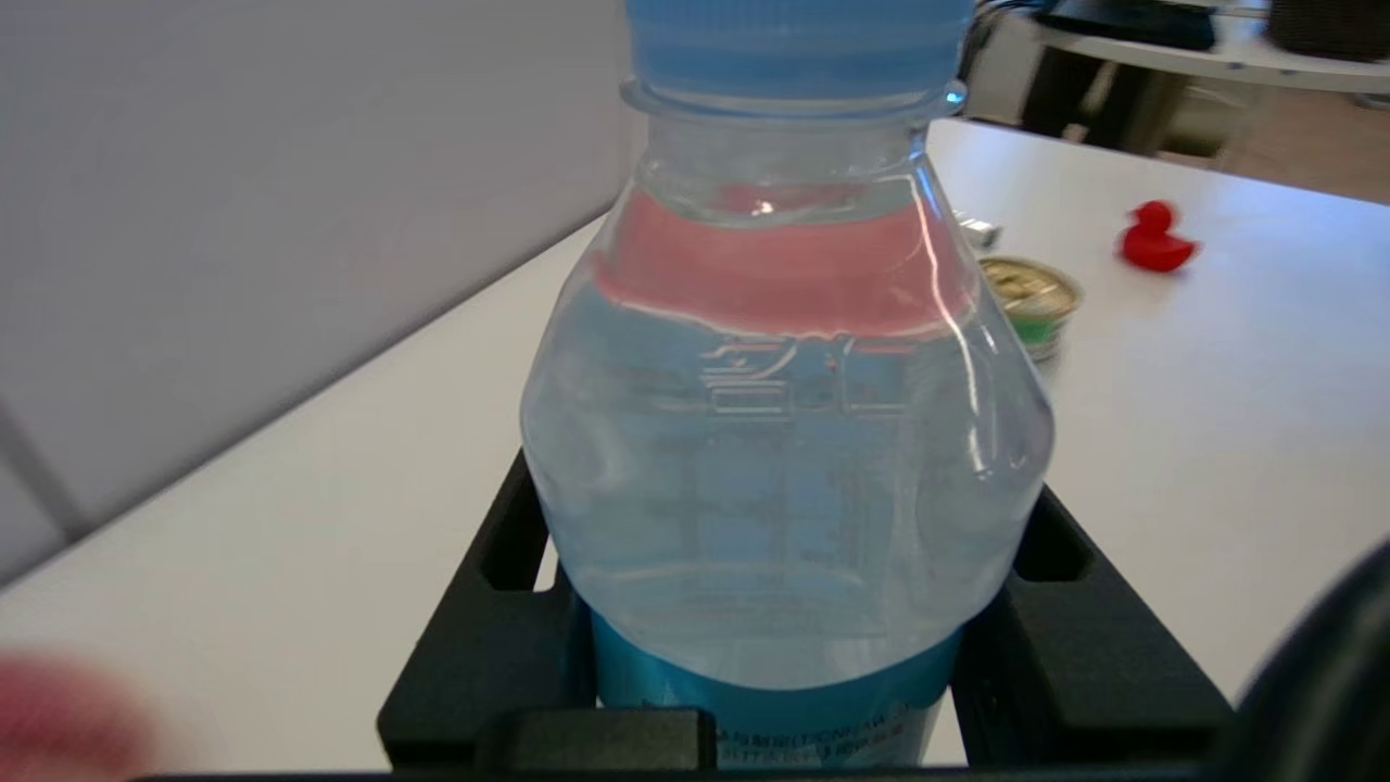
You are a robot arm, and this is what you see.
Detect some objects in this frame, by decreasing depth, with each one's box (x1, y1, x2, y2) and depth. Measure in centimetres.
white round table: [1023, 15, 1390, 155], 116.2 cm
red rubber duck: [1121, 201, 1199, 273], 51.1 cm
metal tin can: [980, 256, 1082, 362], 39.7 cm

